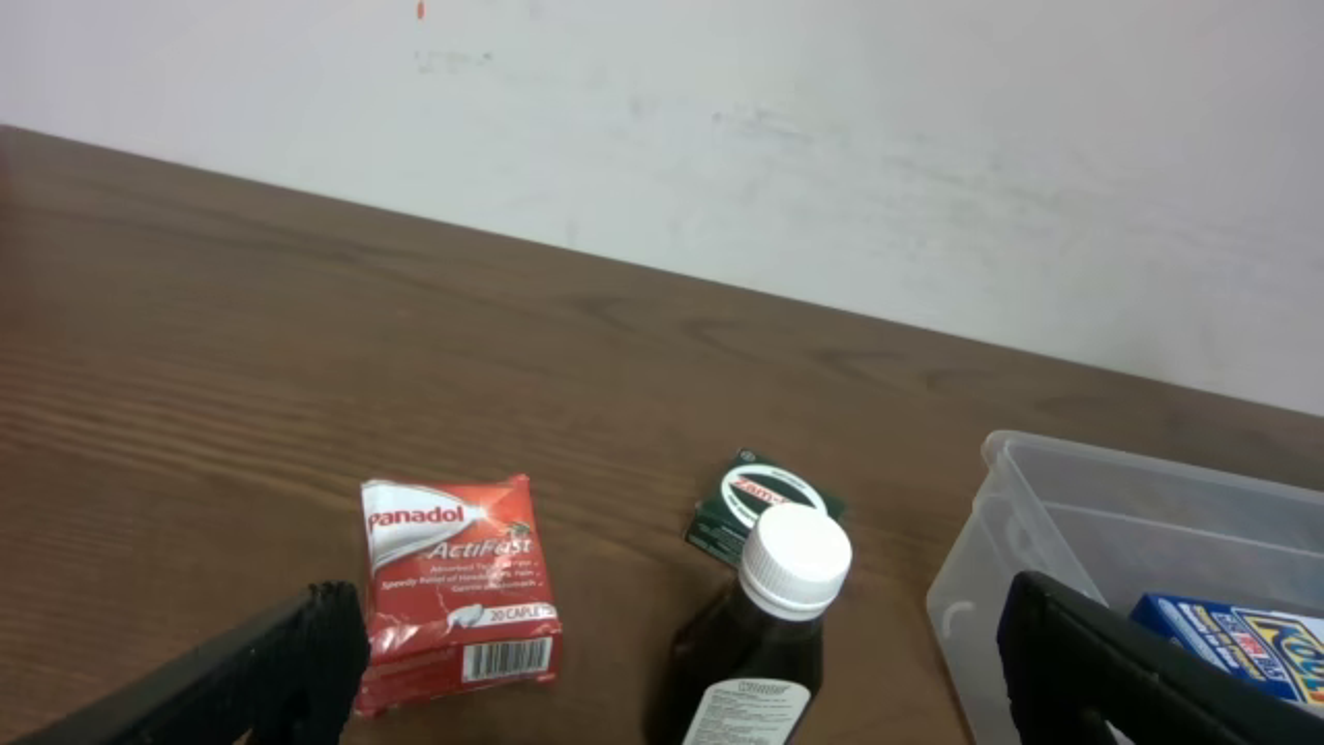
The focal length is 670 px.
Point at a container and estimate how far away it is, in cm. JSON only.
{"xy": [1128, 524], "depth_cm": 31.3}
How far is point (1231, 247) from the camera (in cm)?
59.3
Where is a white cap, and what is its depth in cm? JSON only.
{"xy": [797, 547], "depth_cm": 19.5}
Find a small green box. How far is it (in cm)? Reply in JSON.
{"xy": [756, 485], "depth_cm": 34.8}
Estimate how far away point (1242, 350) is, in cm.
64.6
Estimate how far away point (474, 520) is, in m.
0.27
